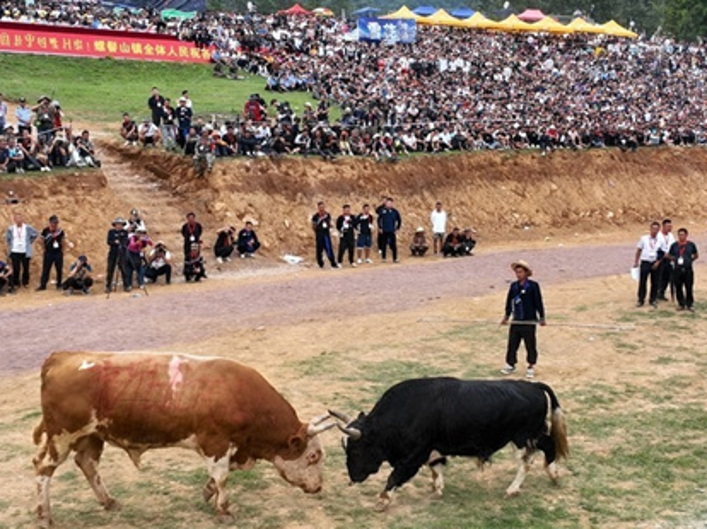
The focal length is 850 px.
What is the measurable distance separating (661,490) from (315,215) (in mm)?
17314

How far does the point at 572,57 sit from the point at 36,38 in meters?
30.3

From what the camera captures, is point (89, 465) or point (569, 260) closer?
point (89, 465)

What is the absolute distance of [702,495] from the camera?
30.3ft

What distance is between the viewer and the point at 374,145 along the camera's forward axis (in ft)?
104

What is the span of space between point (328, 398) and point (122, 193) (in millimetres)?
16502

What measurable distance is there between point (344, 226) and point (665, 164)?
19512mm

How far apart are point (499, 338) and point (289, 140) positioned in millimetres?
15565

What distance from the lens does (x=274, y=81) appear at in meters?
40.7

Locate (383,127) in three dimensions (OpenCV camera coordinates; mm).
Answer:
(1212, -5453, 33302)

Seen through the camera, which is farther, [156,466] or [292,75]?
[292,75]

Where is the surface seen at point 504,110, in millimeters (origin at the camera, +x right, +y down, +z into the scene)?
(7158, -7305, 39384)

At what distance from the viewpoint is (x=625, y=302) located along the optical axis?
19644 mm

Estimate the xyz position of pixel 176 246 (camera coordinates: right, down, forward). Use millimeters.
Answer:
(-5181, -550, 25324)

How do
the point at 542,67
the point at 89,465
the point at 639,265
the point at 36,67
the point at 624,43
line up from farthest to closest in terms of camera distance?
the point at 624,43, the point at 542,67, the point at 36,67, the point at 639,265, the point at 89,465

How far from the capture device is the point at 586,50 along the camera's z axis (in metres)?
53.2

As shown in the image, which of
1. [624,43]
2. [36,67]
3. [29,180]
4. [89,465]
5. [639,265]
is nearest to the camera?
[89,465]

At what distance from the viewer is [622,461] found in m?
10.2

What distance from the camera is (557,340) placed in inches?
637

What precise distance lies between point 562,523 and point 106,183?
68.1 feet

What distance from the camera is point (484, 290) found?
21497 mm

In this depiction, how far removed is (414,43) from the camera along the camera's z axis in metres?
48.3

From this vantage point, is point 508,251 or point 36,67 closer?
point 508,251
